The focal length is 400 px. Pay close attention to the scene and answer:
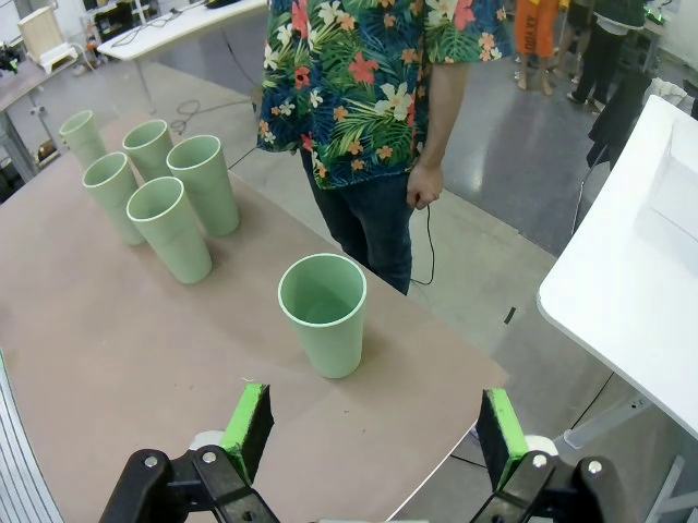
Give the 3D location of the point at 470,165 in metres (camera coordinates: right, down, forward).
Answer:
(0.680, -0.575, 1.971)

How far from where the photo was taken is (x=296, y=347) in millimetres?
523

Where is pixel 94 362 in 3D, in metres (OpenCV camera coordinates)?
(-0.421, 0.150, 0.576)

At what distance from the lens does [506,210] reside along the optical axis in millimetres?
1749

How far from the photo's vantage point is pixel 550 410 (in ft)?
3.851

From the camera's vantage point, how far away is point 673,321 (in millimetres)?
471

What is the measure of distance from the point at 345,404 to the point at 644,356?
446 millimetres

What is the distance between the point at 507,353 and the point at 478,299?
0.842ft

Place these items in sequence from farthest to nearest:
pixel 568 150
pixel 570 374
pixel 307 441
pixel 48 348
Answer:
pixel 568 150
pixel 570 374
pixel 48 348
pixel 307 441

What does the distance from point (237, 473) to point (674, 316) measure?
0.687 meters

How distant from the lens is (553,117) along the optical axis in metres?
2.121

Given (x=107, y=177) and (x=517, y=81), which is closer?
(x=107, y=177)

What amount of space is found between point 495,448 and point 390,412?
1.189 feet

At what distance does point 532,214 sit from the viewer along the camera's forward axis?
170.5 cm

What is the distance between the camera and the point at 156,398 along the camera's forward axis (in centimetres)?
51.5

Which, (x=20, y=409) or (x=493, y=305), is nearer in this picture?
(x=20, y=409)

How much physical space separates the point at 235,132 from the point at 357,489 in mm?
2351

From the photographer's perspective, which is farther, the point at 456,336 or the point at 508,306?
the point at 508,306

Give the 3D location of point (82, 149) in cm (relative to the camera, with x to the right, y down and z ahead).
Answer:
(-53.0, -25.4, 66.5)

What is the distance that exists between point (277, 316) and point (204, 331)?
0.118 m

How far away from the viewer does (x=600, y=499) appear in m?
0.064

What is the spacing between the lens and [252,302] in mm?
580

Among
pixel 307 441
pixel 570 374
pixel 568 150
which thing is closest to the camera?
pixel 307 441
